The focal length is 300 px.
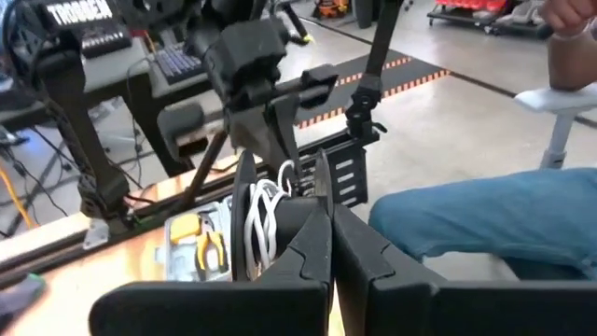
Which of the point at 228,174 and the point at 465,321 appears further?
the point at 228,174

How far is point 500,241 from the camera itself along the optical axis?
639 millimetres

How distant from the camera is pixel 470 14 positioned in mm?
3388

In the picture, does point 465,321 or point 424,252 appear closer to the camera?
point 465,321

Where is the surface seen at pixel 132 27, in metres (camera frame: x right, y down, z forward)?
(-0.173, -0.147, 0.308)

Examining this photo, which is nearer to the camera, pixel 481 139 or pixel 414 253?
pixel 414 253

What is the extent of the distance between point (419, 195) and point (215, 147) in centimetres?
48.7

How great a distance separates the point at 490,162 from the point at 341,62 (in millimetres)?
2051

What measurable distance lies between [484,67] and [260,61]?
3016mm

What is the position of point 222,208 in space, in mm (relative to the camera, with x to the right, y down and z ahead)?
(-170, 82, 657)

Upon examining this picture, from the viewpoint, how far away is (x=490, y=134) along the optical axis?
1905mm

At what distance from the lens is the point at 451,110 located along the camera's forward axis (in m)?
2.199

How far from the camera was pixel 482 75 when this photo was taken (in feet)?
8.343

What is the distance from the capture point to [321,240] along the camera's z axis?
77 millimetres

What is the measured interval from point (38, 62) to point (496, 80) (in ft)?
9.331

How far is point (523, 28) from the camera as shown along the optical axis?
9.237ft

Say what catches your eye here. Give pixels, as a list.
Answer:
- small black reel [244,224]

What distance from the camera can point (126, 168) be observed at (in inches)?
88.39
